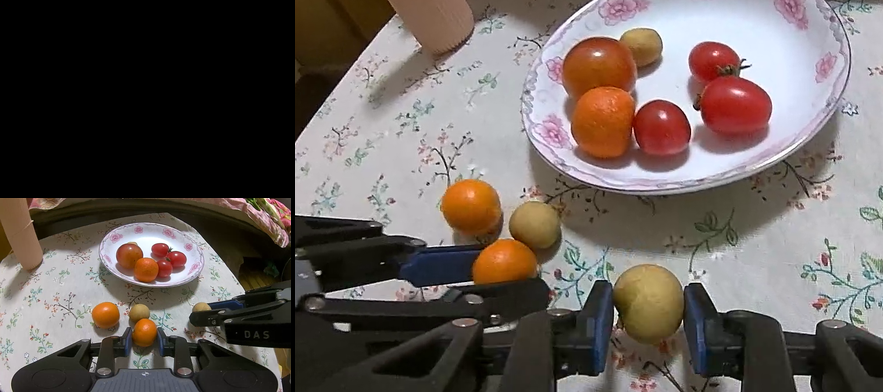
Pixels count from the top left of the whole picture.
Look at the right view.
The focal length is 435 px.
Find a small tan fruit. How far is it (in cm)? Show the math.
Pixel: (642, 45)
Edges: (633, 28), (655, 63)
Apparent size = √((655 - 633)² + (63 - 28)²) = 41 px
True size ≈ 2.5 cm
Depth = focal length × true size / apparent size = 435 × 2.5 / 41 = 26.5 cm
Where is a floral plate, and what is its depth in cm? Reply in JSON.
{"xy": [816, 114], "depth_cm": 17.6}
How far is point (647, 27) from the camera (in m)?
0.274
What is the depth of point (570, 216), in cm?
22.1
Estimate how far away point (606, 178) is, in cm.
19.3
